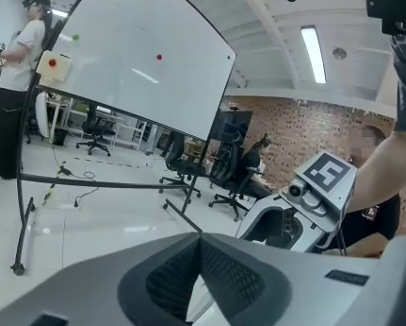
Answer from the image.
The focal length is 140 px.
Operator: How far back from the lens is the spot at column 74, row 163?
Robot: About 172.9 cm from the camera.
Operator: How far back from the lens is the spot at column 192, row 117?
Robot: About 120.0 cm from the camera.
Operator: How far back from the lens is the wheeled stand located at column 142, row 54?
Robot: About 72.2 cm from the camera.
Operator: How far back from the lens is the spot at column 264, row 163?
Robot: About 367.1 cm from the camera.
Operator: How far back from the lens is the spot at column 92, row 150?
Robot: About 255.7 cm from the camera.
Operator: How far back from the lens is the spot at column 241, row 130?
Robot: About 313.6 cm from the camera.
